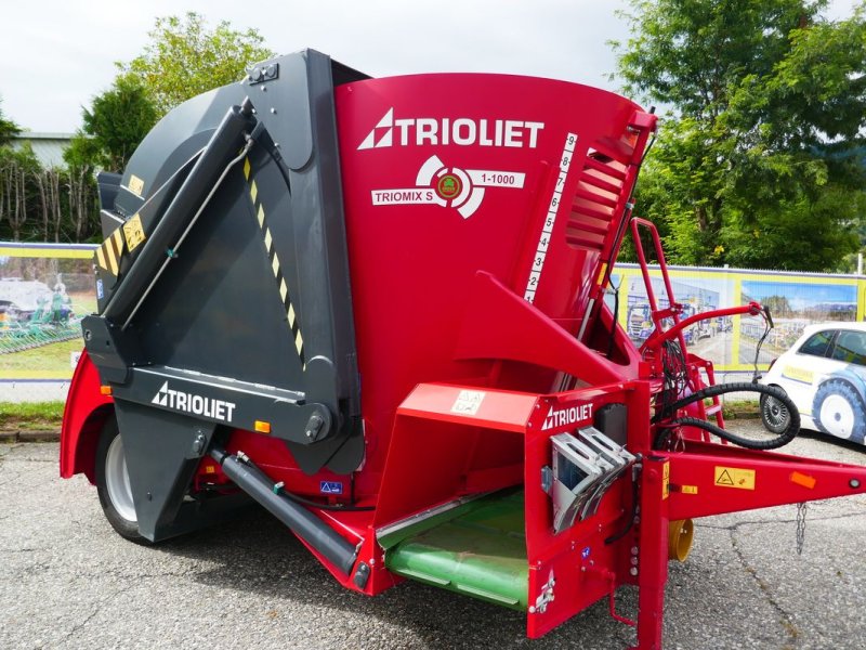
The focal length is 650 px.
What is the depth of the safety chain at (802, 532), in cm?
303.3
